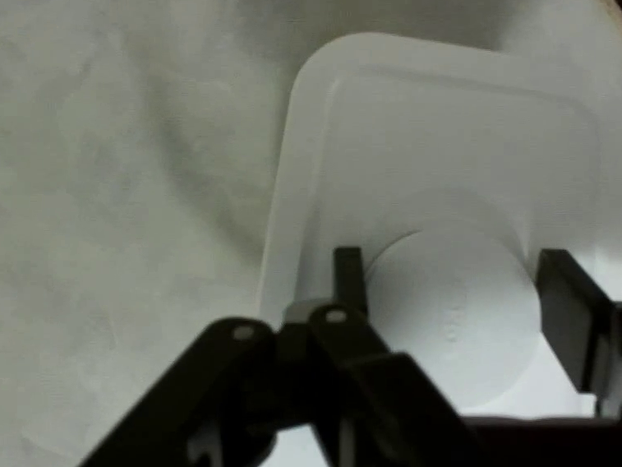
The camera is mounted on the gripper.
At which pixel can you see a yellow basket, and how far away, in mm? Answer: not in this picture
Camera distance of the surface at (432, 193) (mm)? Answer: 174
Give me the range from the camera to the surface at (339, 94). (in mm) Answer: 173
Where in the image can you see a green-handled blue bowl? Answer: can't see any green-handled blue bowl
